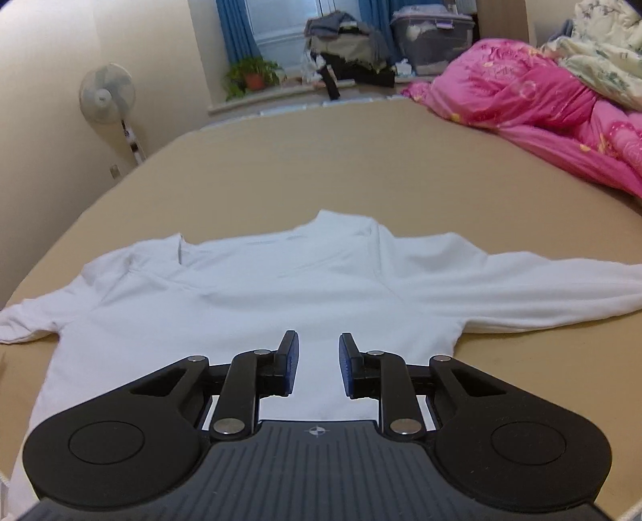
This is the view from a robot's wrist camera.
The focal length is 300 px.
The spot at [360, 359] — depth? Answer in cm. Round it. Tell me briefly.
It's about 10 centimetres away.
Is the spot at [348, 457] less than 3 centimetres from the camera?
No
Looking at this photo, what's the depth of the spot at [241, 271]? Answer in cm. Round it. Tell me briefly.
That's 37 centimetres.
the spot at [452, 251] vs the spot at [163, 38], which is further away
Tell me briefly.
Farther: the spot at [163, 38]
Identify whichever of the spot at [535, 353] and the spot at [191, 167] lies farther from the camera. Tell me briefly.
The spot at [191, 167] is further away.
